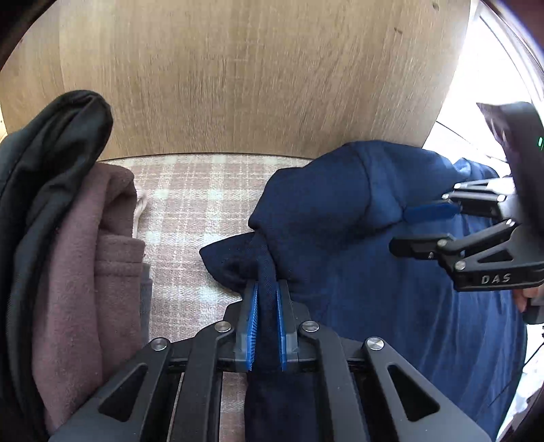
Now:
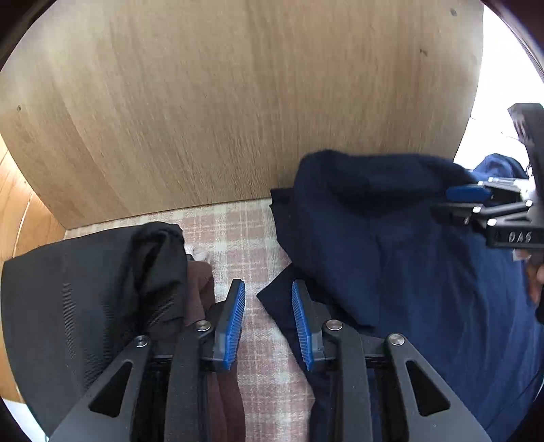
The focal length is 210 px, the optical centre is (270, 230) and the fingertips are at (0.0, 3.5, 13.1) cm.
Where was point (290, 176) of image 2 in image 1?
[246, 130]
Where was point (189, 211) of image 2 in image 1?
[139, 160]
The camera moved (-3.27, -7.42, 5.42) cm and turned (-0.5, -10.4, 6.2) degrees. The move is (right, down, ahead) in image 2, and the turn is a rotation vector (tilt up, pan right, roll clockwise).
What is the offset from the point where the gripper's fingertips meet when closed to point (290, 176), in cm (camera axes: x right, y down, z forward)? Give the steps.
Same point in image 1: (246, 130)
Lens distortion: too large to triangulate
Depth: about 21.8 cm
Right of the camera = (x - centre x) * depth / focal length = (290 - 270) * 21.8 / 210 = 2.1 cm
Down from the camera = (y - centre y) * depth / focal length = (176 - 230) * 21.8 / 210 = -5.6 cm
Offset = (right, down, depth) - fingertips = (2.1, -5.6, 21.8) - (0.0, 3.5, 13.1) = (2.1, -9.1, 8.7) cm
Would closing now pinch that exact spot? no
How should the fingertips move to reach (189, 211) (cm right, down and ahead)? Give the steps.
Same point in image 1: (139, 160)
Lens distortion: too large to triangulate
Depth: about 25.0 cm
Right of the camera: about -10.2 cm
Down from the camera: about -2.3 cm
Offset = (right, down, depth) - fingertips = (-10.2, -2.3, 25.0) - (0.0, 3.5, 13.1) = (-10.2, -5.8, 11.9) cm
Would closing now pinch that exact spot? no
